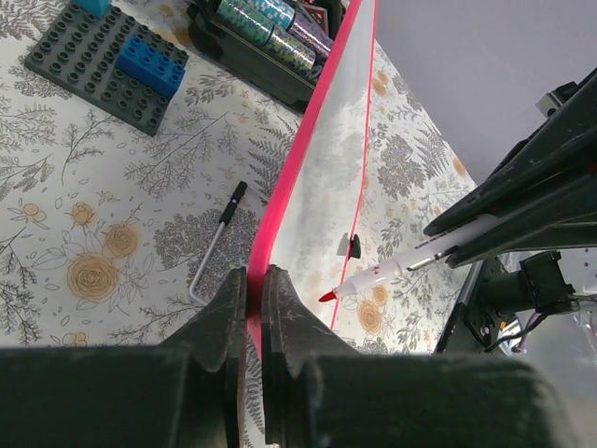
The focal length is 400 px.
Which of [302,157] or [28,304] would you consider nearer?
[302,157]

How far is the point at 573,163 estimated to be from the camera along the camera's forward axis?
0.158 metres

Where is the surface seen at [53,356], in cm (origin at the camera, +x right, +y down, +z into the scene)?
(-2.0, 1.1, 3.1)

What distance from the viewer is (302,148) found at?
0.171 m

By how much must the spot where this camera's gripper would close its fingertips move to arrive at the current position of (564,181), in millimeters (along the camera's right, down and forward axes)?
(115, -36, 12)

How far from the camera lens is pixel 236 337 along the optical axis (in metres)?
0.082

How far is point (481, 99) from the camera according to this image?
2.767 ft

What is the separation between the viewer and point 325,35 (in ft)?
1.860

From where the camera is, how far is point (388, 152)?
2.235 ft

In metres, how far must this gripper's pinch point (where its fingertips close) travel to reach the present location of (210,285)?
0.244

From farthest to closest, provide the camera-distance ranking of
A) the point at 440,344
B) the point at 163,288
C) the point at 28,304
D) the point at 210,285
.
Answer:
the point at 440,344
the point at 210,285
the point at 163,288
the point at 28,304

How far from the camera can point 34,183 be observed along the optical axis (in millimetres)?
309

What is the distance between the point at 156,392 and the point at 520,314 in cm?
82.5

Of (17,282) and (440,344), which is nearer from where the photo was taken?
(17,282)

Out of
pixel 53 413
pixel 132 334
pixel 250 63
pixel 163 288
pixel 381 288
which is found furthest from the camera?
pixel 381 288

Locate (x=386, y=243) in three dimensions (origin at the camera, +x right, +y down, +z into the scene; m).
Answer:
(0.124, 0.027, 0.583)

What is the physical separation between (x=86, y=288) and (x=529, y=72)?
2.735 ft

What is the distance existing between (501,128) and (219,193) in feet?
2.218

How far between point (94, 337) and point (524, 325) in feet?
2.357

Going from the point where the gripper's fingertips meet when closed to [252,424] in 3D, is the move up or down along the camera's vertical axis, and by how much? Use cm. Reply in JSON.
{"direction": "down", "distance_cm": 15.8}

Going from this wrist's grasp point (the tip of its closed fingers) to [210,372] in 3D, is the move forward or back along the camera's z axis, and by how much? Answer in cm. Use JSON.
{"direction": "back", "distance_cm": 10.9}

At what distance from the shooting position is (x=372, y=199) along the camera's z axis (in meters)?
0.603

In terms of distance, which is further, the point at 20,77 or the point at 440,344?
the point at 440,344

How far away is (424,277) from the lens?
24.10 inches

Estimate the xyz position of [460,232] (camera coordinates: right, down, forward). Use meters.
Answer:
(0.066, 0.004, 0.170)

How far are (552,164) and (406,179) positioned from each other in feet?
1.773
